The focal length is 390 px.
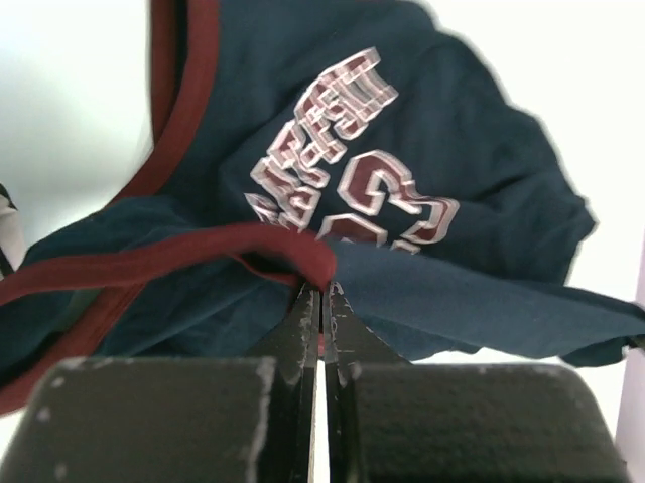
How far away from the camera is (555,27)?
500mm

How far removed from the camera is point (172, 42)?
23.6 centimetres

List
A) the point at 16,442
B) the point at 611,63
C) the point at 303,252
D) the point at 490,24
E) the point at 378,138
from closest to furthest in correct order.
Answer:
the point at 16,442 → the point at 303,252 → the point at 378,138 → the point at 490,24 → the point at 611,63

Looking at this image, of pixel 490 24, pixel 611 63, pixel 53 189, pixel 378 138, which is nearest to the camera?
pixel 53 189

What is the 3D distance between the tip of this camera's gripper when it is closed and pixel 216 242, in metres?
0.052

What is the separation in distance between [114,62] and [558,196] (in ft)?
1.483

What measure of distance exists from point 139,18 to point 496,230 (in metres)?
0.350

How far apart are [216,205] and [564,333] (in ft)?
0.917

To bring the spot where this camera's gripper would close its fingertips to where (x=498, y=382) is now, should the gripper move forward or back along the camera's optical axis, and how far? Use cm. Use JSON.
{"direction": "back", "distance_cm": 11.7}

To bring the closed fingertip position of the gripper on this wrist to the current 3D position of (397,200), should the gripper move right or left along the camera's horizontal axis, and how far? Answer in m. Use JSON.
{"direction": "right", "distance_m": 0.064}

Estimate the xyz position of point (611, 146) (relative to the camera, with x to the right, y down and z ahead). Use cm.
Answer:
(45.6, -14.3, 61.4)

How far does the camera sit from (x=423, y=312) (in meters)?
0.245

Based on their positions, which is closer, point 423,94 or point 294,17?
point 294,17

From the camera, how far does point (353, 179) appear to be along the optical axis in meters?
0.312

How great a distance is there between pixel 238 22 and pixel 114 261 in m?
0.164

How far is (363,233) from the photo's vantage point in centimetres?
31.8

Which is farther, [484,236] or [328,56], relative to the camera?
[484,236]

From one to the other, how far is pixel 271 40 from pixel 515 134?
11.36 inches

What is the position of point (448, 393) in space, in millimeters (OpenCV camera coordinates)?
(10, 13, 31)

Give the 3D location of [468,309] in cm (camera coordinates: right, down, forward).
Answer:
(9.7, 4.9, 26.2)

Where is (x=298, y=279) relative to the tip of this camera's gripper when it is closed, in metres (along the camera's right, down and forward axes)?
(-0.009, 0.000, 0.016)

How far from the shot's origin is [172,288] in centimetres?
22.5

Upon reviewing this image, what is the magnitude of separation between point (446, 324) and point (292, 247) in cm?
14.3

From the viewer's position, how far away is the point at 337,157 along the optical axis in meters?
0.303

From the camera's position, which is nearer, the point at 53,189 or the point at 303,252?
the point at 303,252

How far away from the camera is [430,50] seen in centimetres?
33.8

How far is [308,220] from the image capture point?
29.1 cm
